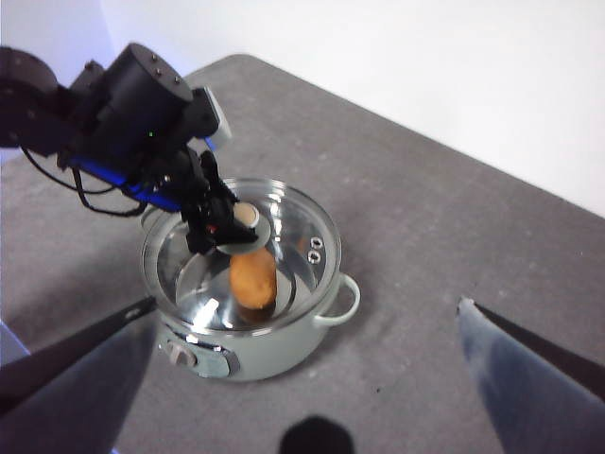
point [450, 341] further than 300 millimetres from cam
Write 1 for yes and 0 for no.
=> 1
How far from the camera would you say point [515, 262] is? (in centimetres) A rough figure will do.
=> 69 centimetres
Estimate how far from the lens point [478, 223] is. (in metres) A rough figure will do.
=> 0.75 metres
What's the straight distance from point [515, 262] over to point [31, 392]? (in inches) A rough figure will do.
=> 29 inches
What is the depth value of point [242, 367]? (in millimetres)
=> 493 millimetres
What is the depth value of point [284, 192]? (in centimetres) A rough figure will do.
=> 58 centimetres
